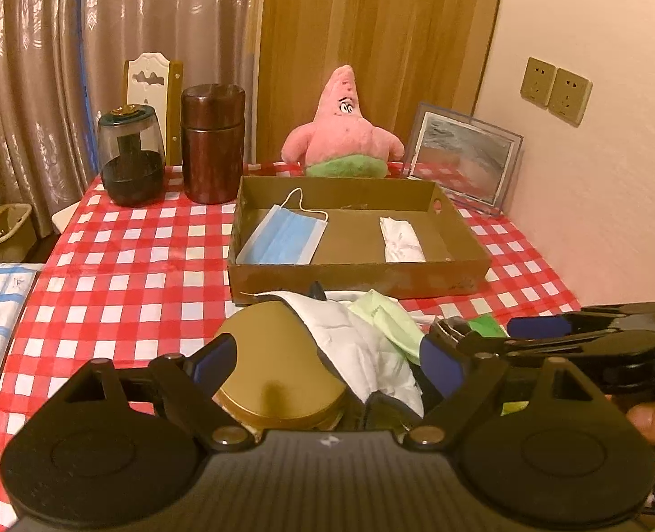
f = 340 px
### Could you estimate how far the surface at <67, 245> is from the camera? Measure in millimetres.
427 mm

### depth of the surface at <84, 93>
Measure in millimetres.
1087 mm

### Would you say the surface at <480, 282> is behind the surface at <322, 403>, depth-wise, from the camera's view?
yes

